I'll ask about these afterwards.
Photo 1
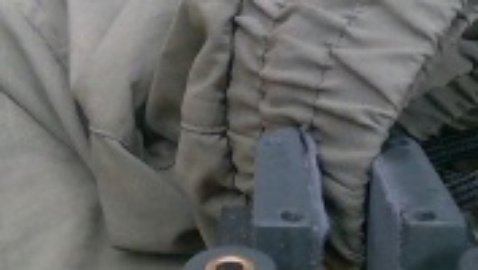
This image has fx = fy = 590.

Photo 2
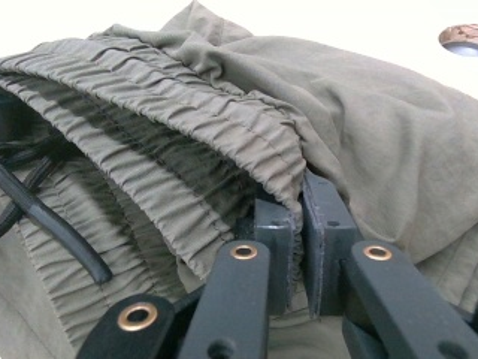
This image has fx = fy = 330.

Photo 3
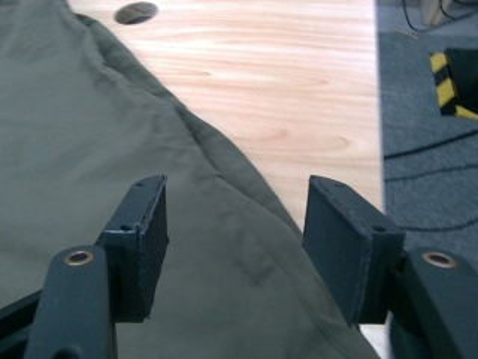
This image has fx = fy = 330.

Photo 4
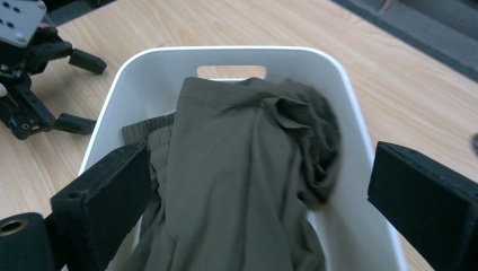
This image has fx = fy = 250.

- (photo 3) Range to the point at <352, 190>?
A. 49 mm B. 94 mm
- B
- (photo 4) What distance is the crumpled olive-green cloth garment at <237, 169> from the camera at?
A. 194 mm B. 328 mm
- A
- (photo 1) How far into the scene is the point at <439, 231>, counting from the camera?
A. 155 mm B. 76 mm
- B
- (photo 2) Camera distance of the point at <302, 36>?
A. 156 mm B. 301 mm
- B
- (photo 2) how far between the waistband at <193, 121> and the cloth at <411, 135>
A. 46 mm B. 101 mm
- B
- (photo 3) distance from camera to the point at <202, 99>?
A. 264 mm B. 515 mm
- A
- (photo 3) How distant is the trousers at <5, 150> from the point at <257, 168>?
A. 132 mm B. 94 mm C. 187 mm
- C
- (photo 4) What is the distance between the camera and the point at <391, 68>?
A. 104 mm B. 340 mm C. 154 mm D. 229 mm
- B
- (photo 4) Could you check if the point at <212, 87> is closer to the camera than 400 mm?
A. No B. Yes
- B
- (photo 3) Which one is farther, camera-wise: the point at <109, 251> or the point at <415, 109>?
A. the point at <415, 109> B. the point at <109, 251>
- A
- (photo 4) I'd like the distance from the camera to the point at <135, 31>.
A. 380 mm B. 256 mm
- A
